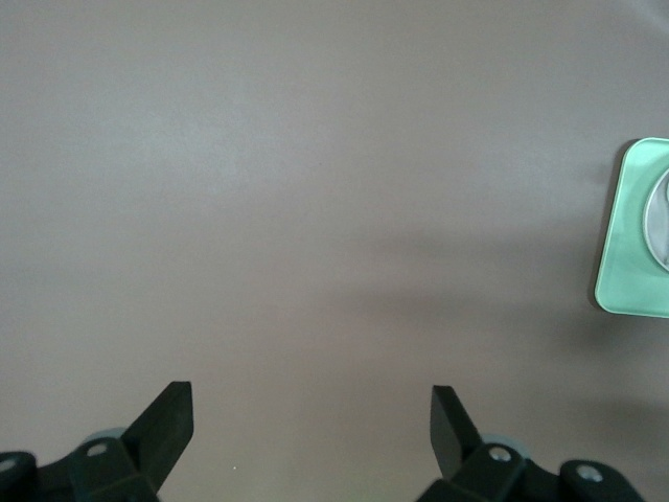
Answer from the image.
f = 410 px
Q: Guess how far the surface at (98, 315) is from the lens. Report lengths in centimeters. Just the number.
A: 62.1
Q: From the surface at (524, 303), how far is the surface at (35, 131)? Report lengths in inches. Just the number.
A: 30.4
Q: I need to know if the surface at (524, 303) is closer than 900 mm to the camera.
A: yes
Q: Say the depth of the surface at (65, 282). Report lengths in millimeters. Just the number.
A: 612
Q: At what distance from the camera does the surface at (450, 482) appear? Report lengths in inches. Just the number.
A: 3.6
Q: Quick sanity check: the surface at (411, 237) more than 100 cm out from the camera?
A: no
